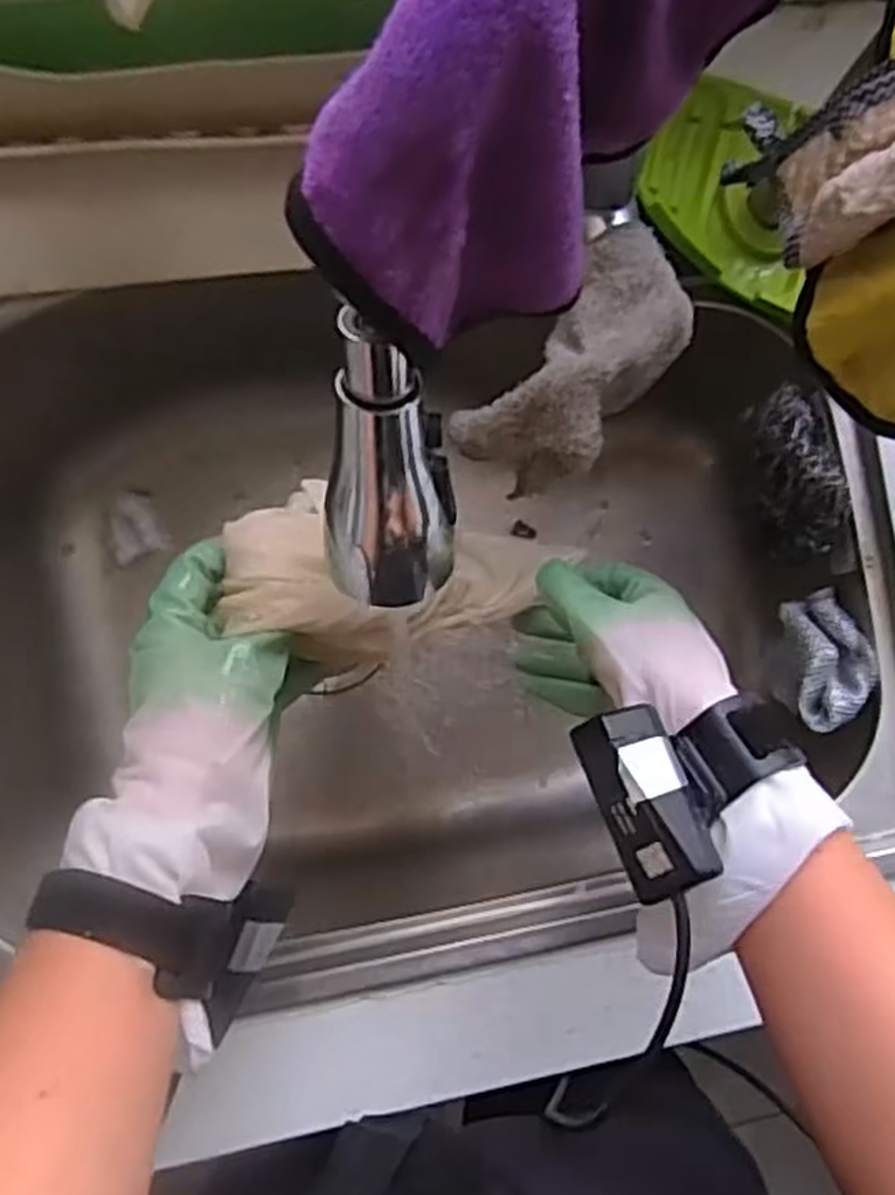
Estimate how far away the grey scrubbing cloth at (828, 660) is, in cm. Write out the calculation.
Edge pixels: (819, 590), (842, 728)
Actual size ≈ 8.3 cm
Apparent size = √((842 − 819)² + (728 − 590)²) = 140 px
Focal length ≈ 950 px
Depth = focal length × actual size / apparent size = 950 × 8.3 / 140 = 56.3 cm
